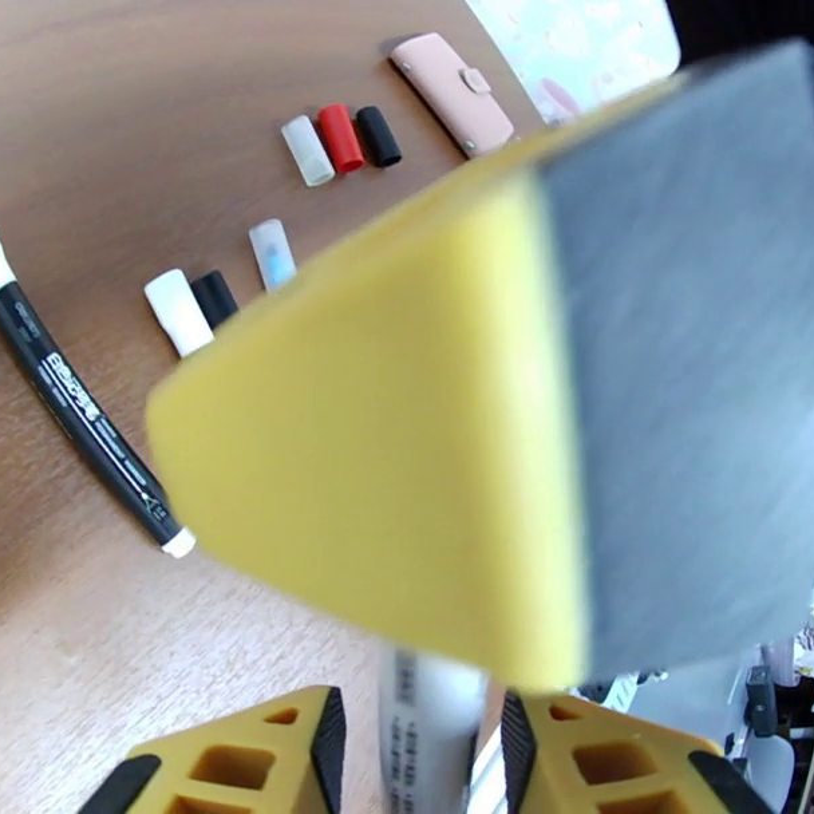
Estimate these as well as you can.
Q: gap between jaw tips and the light blue pen at <268, 238>?
[A] 0.201 m
[B] 0.075 m
[C] 0.123 m
[D] 0.330 m
A: [A]
Q: The gripper tips — how far from the red cap at <339, 137>?
[A] 0.810 m
[B] 0.271 m
[C] 1.400 m
[D] 0.468 m
A: [B]
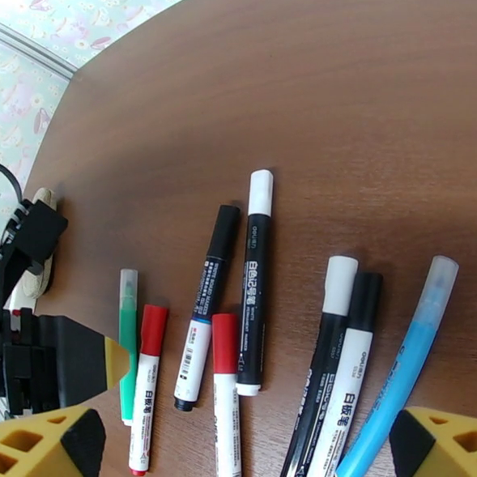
Q: gap between jaw tips and the green pen at <128, 275>?
[A] 0.430 m
[B] 0.220 m
[C] 0.057 m
[D] 0.112 m
A: [B]
Q: The gripper tips — how far from the blue pen at <414, 351>?
[A] 0.097 m
[B] 0.066 m
[C] 0.142 m
A: [A]
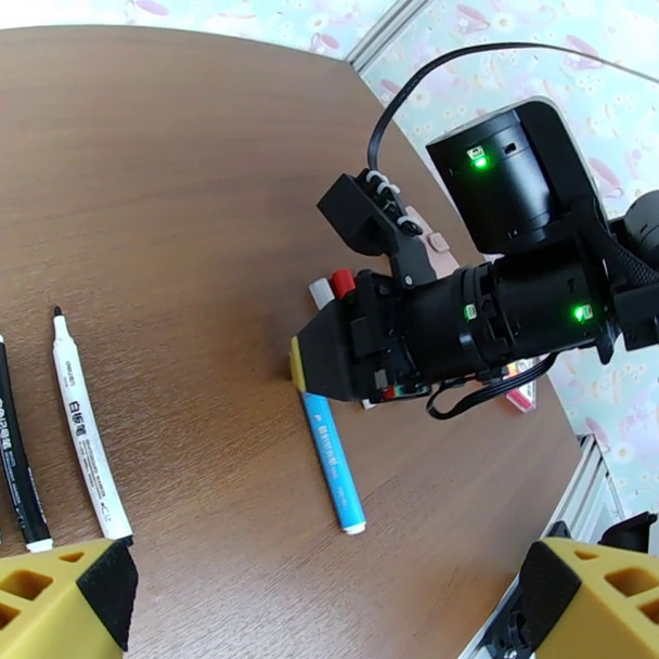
Q: gap between jaw tips and the white pen at <110, 511>?
[A] 0.161 m
[B] 0.270 m
[C] 0.057 m
[D] 0.096 m
A: [A]
Q: The gripper tips — how far from the blue pen at <338, 477>?
[A] 0.405 m
[B] 0.207 m
A: [B]
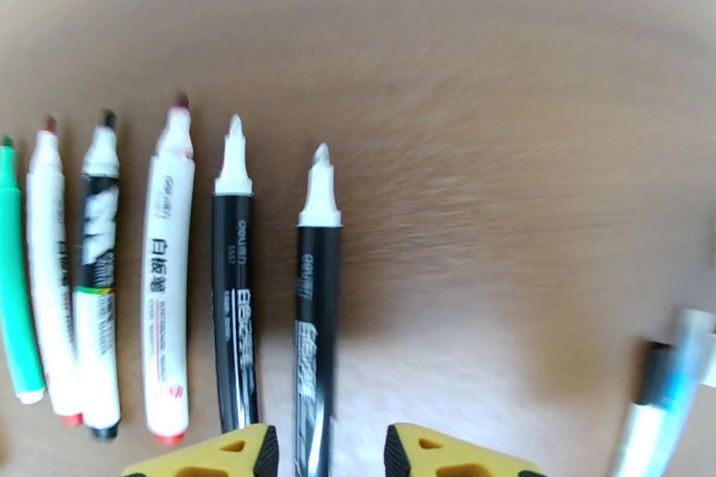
Q: gap between jaw tips and the black-barrelled plastic marker pen at <319, 233>?
[A] 0.131 m
[B] 0.064 m
A: [B]
Q: The gripper tips — how far from the white pen at <49, 276>?
[A] 0.126 m
[B] 0.074 m
A: [A]
